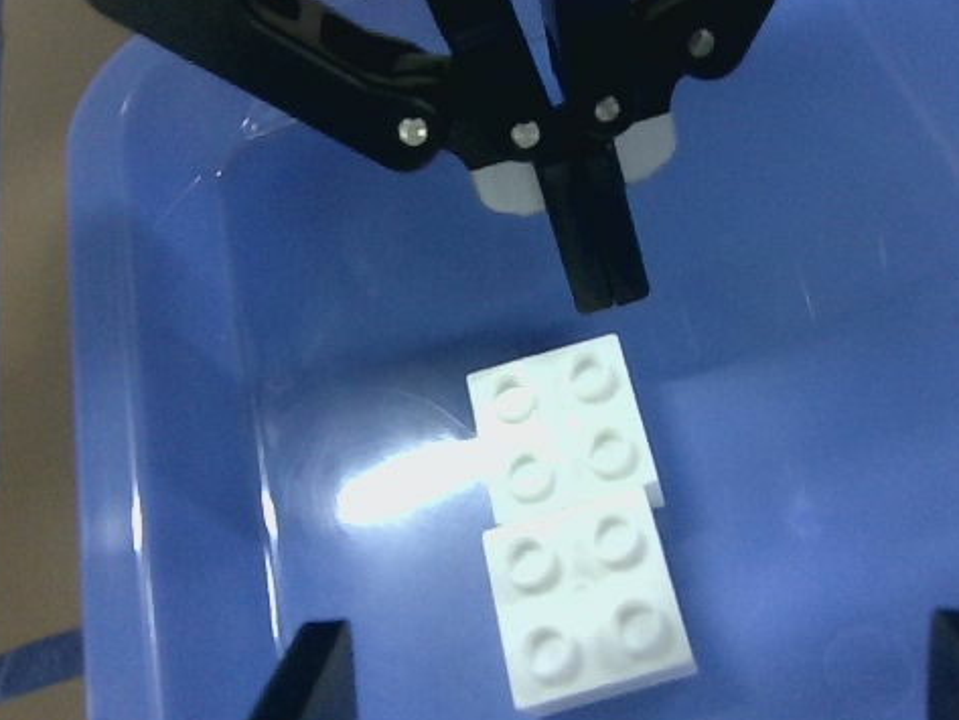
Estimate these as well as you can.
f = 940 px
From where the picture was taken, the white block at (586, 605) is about 0.167 m away.
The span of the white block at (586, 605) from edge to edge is 0.032 m.
